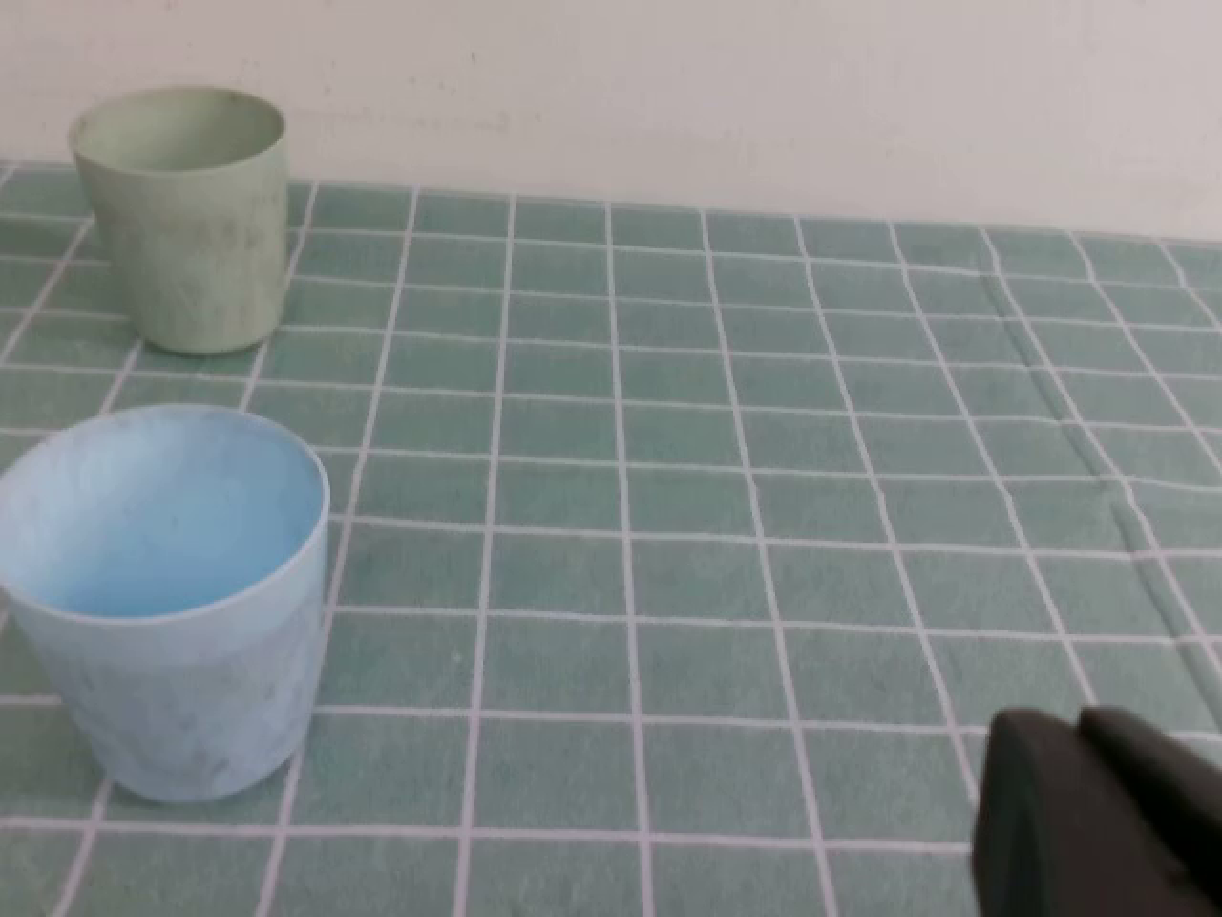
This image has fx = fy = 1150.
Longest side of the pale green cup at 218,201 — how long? It's 10.9cm long.
